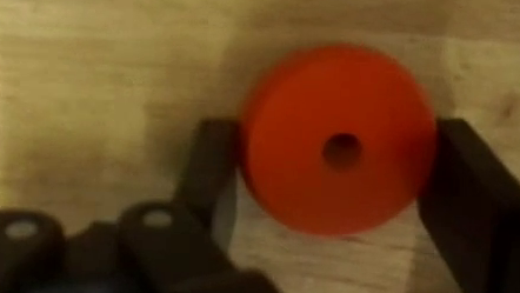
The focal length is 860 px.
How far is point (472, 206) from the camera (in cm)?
14.8
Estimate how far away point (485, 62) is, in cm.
16.4
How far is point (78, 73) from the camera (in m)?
0.158
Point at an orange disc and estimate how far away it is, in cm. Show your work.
Pixel: (340, 124)
Opposite edges: (244, 140), (434, 140)
Apparent size = 434 - 244 = 190 px
Real size: about 3.5 cm
Distance = focal length * real size / apparent size = 860 * 3.5 / 190 = 15.8 cm
